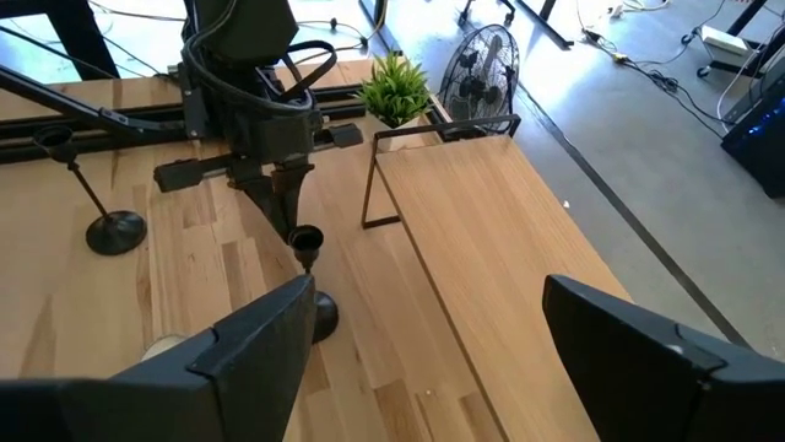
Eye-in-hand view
the plant at <394, 96> real width (centimeters) = 9.4
measured depth of the plant at <394, 96> (centimeters) = 60.7
